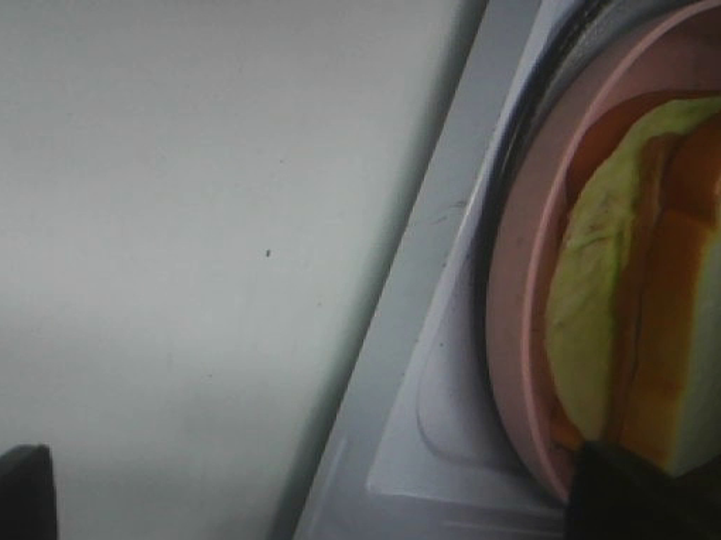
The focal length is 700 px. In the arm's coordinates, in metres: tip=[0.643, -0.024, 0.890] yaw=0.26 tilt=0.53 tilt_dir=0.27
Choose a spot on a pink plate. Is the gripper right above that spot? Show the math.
Pink plate: pixel (701, 48)
Going straight down, the gripper lands at: (88, 275)
Error right in the image ≈ 0.227 m
Error up in the image ≈ 0.072 m
Image right, in the arm's axes = (cos(yaw), sin(yaw)) = (cos(0.26), sin(0.26)) = (0.966, 0.257)
Image up, in the arm's axes = (-sin(yaw), cos(yaw)) = (-0.257, 0.966)
Move = error right · image right + error up · image up = 0.227 · (0.966, 0.257) + 0.072 · (-0.257, 0.966) = (0.201, 0.128) m
Goal = tip + move = (0.643, -0.024) + (0.201, 0.128) = (0.844, 0.104) m
Length of the move = √(0.201² + 0.128²) = 0.238 m
Lined up (within 0.02 m)? 0.238 ≥ 0.02, so no
